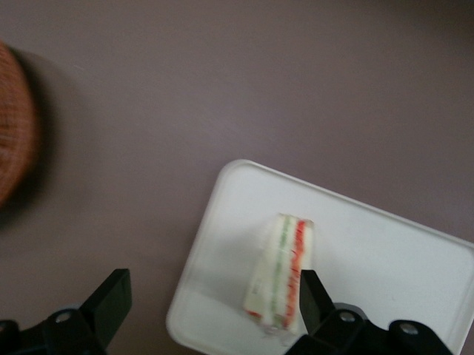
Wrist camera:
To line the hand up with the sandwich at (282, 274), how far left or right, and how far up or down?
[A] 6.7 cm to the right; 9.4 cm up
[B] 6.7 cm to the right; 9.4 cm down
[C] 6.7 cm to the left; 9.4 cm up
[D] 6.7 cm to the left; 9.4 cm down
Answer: B
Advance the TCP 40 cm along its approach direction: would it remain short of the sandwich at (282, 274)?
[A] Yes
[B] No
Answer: B
